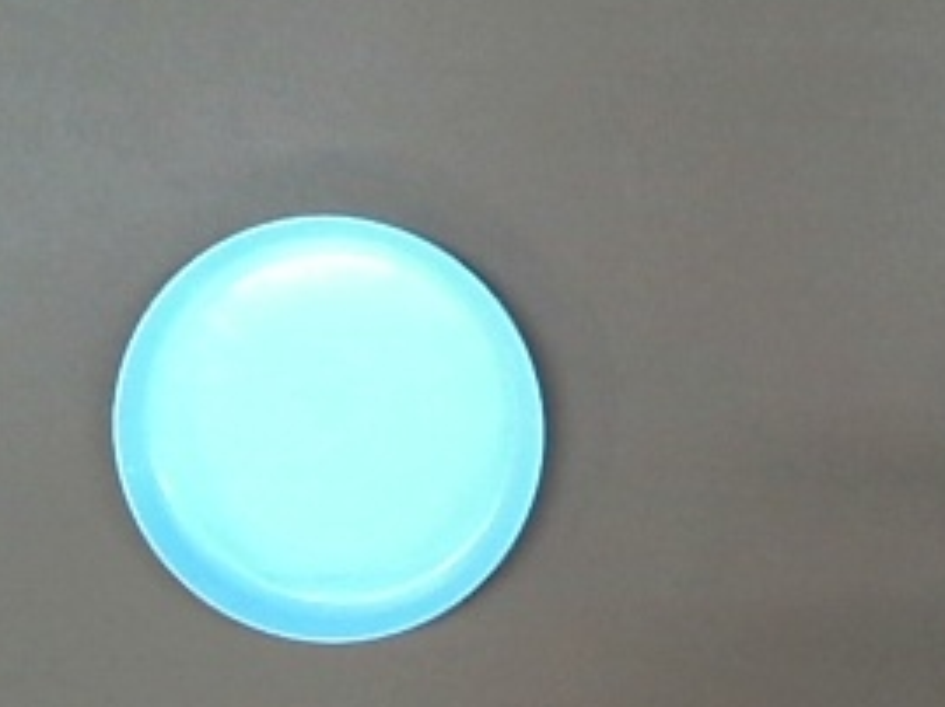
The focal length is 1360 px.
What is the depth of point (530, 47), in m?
0.58
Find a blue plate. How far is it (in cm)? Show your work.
Position in the image: (330, 407)
Opposite edges: (175, 276), (481, 583)
Apparent size = sqrt((481 - 175)**2 + (583 - 276)**2) = 433 px
Real size ~ 18.7 cm
Depth = focal length * real size / apparent size = 1360 * 18.7 / 433 = 58.7 cm
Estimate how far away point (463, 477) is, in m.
0.60
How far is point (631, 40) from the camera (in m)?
0.58
